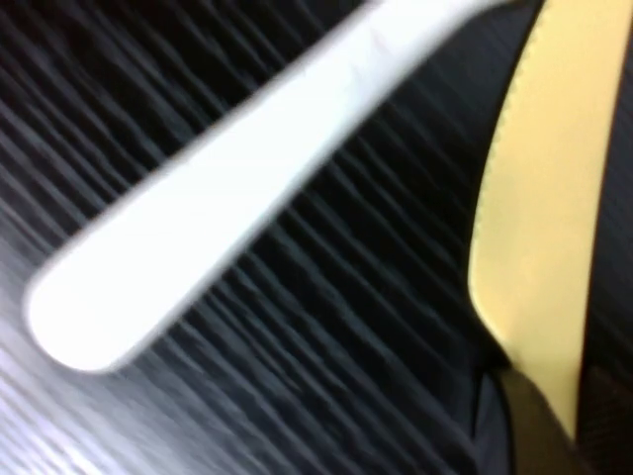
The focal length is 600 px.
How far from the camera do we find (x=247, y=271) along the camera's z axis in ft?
0.410

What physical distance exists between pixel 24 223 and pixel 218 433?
60 mm

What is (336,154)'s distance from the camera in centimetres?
12.0

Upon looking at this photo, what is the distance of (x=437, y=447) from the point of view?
13.1cm

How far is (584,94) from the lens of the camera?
0.117 metres

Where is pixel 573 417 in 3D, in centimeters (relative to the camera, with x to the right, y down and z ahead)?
(5.4, 3.5, 12.7)

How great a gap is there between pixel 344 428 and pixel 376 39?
0.081 metres

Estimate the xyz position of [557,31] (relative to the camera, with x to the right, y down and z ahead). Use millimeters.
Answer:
(46, -42, 115)

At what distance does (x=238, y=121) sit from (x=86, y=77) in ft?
0.100

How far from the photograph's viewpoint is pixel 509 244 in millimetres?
120

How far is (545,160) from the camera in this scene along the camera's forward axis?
0.118m

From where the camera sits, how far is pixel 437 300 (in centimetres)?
12.5

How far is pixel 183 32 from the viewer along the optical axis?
0.116m

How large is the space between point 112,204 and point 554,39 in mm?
92

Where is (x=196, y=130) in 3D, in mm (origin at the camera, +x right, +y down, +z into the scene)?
(-23, -24, 120)

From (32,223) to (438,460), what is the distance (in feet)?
0.326

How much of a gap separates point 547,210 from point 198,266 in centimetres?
7.1

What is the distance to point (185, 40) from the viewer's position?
0.382ft
